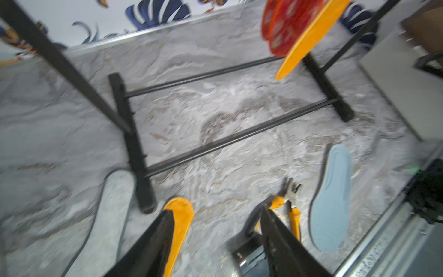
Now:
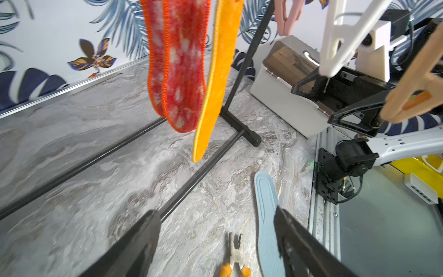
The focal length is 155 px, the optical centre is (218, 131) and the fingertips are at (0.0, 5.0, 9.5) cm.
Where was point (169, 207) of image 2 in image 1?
[244, 134]
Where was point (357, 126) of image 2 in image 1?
out of view
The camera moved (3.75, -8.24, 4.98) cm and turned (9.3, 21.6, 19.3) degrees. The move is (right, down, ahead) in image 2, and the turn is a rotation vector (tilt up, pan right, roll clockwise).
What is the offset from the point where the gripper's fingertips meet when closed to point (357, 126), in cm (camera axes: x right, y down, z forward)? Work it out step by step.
In image 1: out of view, so can't triangulate
Estimated depth ~ 23.6 cm
Right of the camera = (x - centre x) * depth / focal length = (357 - 218) * 23.6 / 155 = 21.2 cm
Down from the camera = (y - centre y) * depth / focal length = (126 - 131) * 23.6 / 155 = -0.8 cm
From the fingertips = (right, down, depth) - fingertips = (21.2, -0.8, 23.6) - (0.0, 5.0, 9.5) = (21.2, -5.8, 14.1) cm
If I closed now, would that point be between the fingertips? no
